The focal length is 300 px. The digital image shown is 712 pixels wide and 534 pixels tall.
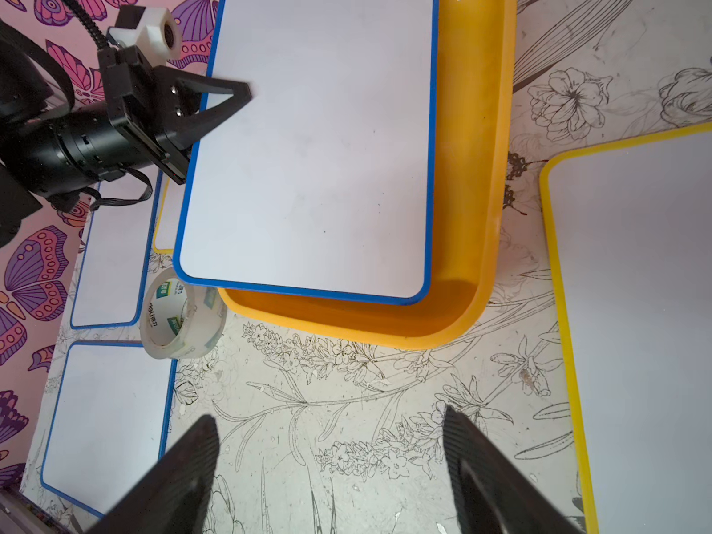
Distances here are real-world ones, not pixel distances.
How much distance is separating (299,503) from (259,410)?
0.294 feet

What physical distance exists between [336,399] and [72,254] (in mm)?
718

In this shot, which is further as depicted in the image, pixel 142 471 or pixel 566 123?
pixel 142 471

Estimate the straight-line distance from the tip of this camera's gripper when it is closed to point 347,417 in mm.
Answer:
201

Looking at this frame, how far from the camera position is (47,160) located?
0.718 ft

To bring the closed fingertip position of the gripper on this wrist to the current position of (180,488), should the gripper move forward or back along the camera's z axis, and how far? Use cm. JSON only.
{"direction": "back", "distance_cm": 2.5}

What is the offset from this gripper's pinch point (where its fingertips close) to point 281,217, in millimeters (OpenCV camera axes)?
(-52, -86, 140)

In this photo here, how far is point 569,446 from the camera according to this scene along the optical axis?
0.22 metres

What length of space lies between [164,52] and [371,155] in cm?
22.7

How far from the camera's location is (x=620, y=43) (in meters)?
0.26

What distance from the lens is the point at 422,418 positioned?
0.26m

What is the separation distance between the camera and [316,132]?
242mm

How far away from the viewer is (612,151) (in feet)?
0.80

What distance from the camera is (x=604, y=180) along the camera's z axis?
24.2cm

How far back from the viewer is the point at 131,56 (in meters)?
0.21

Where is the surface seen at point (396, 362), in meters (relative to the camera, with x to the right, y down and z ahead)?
(0.035, 0.079, 0.274)

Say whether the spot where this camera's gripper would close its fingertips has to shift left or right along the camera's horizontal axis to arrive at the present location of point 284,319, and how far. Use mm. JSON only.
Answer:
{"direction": "left", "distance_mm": 52}

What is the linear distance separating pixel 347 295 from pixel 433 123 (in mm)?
136

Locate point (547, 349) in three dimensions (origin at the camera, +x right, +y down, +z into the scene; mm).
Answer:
(138, 56, 234)

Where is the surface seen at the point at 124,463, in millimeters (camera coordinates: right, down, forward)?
(-316, 249, 384)

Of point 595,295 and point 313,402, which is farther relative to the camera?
point 313,402

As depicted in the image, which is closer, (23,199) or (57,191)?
(23,199)

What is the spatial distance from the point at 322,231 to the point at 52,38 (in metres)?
0.68

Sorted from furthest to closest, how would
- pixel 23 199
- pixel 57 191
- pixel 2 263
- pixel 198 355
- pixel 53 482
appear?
pixel 2 263 → pixel 53 482 → pixel 198 355 → pixel 57 191 → pixel 23 199

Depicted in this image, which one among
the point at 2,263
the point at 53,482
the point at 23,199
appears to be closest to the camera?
the point at 23,199

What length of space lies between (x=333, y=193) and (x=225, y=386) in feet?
0.84

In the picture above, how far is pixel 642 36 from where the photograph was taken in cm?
25.4
